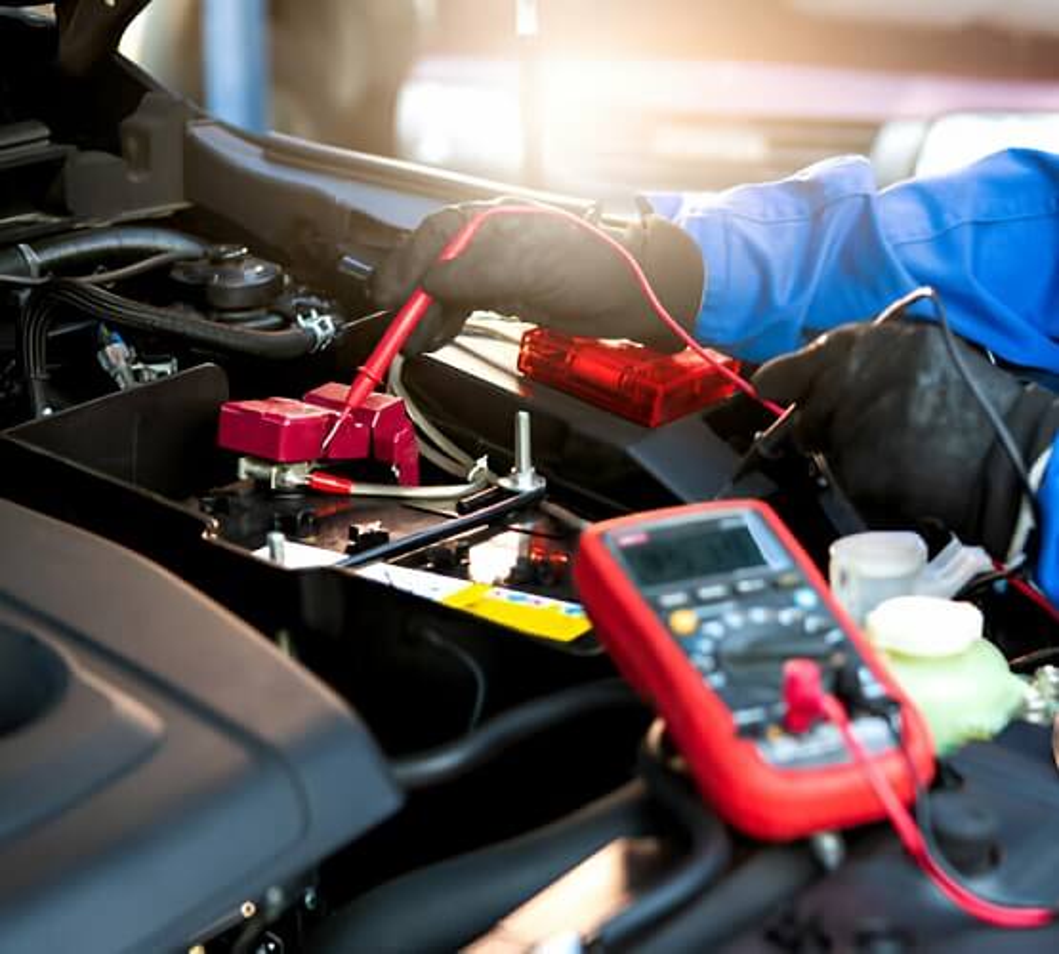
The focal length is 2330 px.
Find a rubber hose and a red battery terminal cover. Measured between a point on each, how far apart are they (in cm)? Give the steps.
Rubber hose: pixel (182, 323), depth ≈ 129.3 cm
Red battery terminal cover: pixel (626, 374), depth ≈ 129.8 cm
Offset in the image plane ≈ 24.9 cm
Depth offset = 129.8 − 129.3 = 0.5 cm
Straight-line distance = √(offset in the image plane² + depth offset²) = √(24.9² + 0.5²) = 24.9 cm
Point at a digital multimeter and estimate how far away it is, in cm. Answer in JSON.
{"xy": [735, 657], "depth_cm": 95.3}
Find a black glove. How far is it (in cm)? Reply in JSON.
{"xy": [544, 275], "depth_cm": 132.5}
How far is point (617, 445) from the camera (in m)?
1.260
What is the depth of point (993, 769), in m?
1.008
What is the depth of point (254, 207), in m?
1.588
